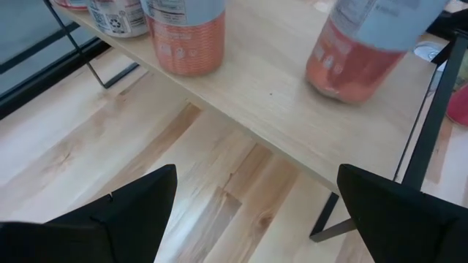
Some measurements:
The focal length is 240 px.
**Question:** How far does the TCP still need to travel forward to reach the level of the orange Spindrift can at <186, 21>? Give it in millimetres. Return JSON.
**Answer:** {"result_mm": 84}

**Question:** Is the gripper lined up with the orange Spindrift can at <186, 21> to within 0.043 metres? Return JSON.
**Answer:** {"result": false}

